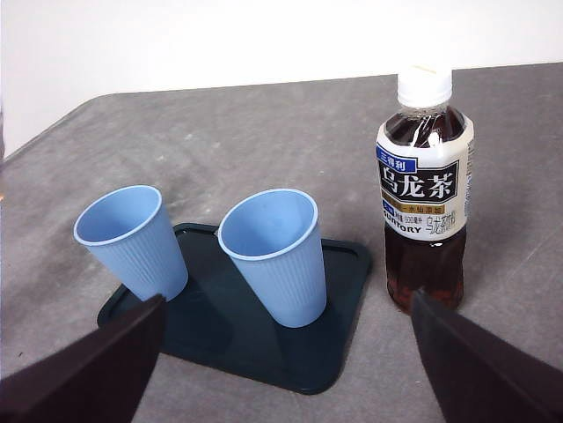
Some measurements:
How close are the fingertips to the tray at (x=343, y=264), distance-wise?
0.283 m

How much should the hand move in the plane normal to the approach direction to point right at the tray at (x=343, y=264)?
right 0.055 m and down 0.124 m

